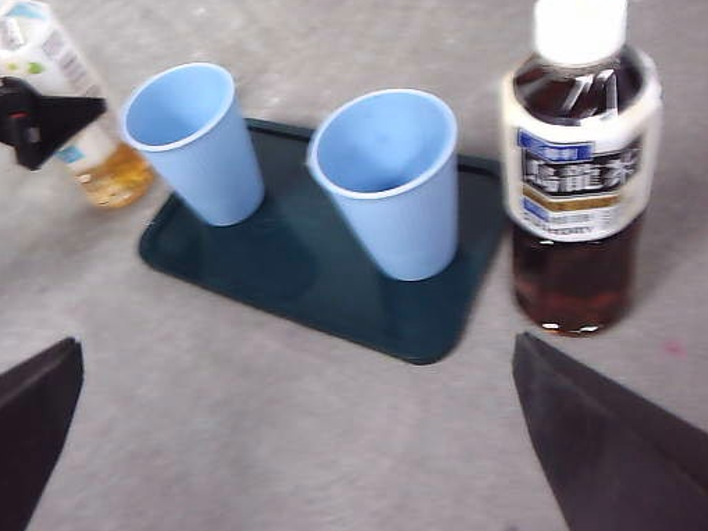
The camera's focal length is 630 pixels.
If the bottle at <582, 103> were packed so it is in the same image column as the cup, would that mean pushing it left?

yes

Is nudging the bottle at <582, 103> to the left in the camera frame the way to close the gap between it and the gripper?

yes

Suppose a leash fixed at the camera lets a toy go as far as the bottle at <582, 103> at most. Could the toy get to the cup?

no

